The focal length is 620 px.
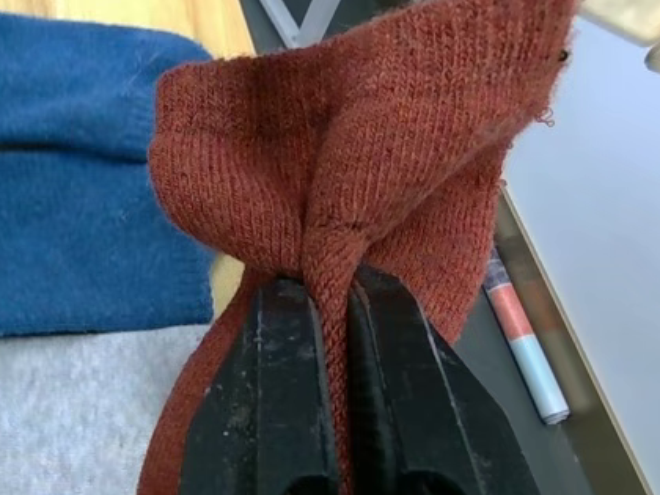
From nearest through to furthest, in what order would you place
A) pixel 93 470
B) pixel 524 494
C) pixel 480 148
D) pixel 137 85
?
pixel 524 494
pixel 480 148
pixel 93 470
pixel 137 85

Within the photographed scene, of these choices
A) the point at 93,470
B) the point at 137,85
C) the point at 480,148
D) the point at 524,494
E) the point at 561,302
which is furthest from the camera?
the point at 561,302

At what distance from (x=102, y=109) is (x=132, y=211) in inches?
2.05

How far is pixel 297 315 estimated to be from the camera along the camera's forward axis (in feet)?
0.266

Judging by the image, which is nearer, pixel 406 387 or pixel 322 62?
pixel 406 387

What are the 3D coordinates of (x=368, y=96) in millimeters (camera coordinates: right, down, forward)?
(6, -22, 90)

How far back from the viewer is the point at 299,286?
0.298 feet

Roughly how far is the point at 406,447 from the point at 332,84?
0.057 metres

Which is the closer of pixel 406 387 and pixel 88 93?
pixel 406 387

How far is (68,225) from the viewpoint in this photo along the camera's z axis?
231 millimetres

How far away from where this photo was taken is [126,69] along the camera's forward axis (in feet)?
0.921

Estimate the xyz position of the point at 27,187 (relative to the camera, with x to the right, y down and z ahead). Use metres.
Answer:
(-0.119, -0.023, 0.232)

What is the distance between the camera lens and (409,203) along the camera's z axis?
0.310ft

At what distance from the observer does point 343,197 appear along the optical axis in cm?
9.2

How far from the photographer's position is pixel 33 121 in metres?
0.247

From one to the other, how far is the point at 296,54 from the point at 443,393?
0.059m

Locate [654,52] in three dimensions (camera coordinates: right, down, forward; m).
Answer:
(0.067, -0.041, 0.132)

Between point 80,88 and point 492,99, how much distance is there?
0.228 metres

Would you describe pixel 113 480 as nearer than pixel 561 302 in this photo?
Yes

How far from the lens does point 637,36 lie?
0.387ft

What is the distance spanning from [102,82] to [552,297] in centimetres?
105.8

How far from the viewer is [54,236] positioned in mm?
225
